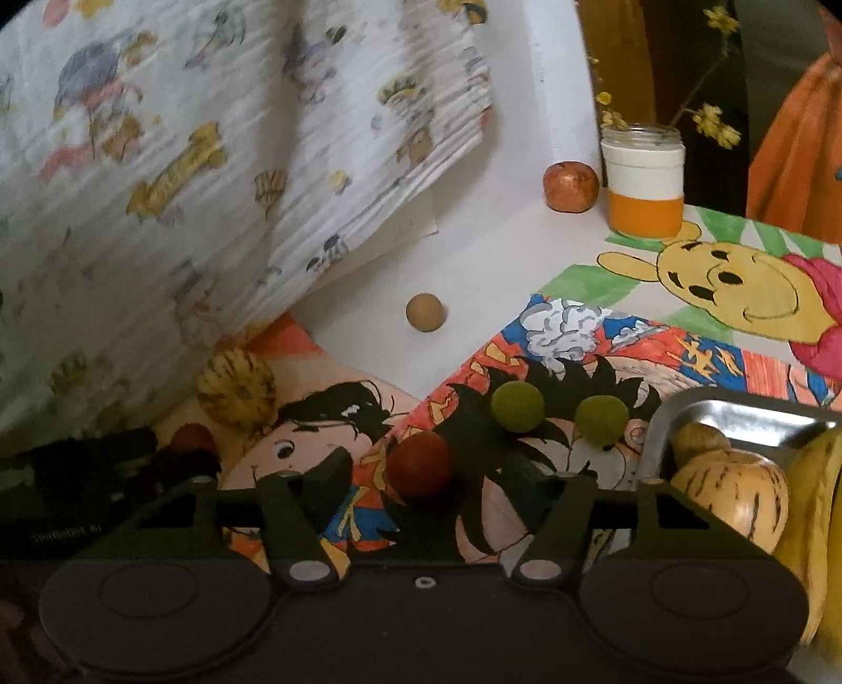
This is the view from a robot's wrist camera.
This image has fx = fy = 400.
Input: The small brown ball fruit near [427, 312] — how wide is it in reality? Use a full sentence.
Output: The real width of the small brown ball fruit near [427, 312] is roughly 29 mm.
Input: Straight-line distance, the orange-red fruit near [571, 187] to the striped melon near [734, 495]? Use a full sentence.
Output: Going straight from the orange-red fruit near [571, 187] to the striped melon covers 372 mm.
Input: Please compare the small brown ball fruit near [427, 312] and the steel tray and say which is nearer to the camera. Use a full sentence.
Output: Between the steel tray and the small brown ball fruit near [427, 312], the nearer to the camera turns out to be the steel tray.
